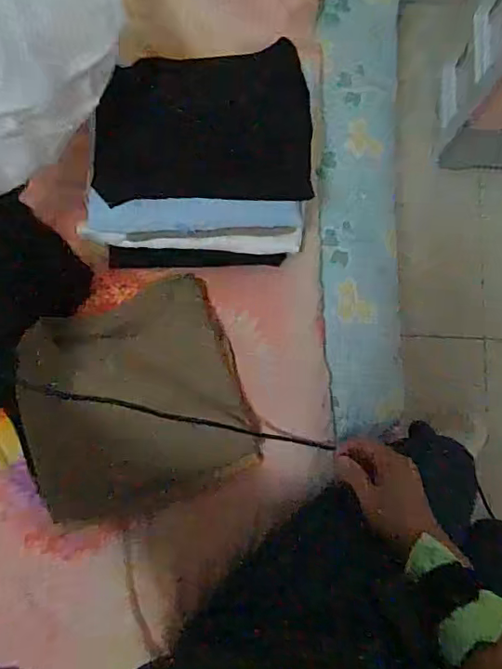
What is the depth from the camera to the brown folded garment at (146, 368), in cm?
59.0
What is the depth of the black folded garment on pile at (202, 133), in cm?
55.5
